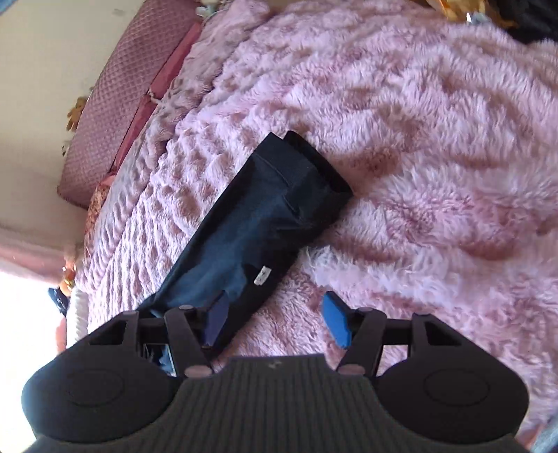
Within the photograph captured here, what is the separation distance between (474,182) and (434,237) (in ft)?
0.17

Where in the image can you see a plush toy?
[453, 7]

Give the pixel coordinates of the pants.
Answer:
(264, 216)

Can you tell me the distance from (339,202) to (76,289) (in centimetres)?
196.3

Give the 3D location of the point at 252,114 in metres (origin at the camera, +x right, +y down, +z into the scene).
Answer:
(-0.037, -0.197, 0.395)

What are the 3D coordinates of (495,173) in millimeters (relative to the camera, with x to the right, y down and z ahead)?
(155, -43, 131)

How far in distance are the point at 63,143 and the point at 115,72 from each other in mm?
926

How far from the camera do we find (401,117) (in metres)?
0.20

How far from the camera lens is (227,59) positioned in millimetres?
611

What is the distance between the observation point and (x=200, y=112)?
556 mm

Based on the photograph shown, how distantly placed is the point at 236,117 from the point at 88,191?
85.64 inches

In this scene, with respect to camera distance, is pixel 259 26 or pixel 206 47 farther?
pixel 206 47

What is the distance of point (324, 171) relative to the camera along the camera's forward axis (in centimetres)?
26.2

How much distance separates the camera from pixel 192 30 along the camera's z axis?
1.22m

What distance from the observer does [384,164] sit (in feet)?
0.69

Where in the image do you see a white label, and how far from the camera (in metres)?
(262, 275), 0.255 metres

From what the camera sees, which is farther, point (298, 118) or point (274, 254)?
point (298, 118)

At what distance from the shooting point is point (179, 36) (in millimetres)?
1322

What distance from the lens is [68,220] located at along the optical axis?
5.785 ft
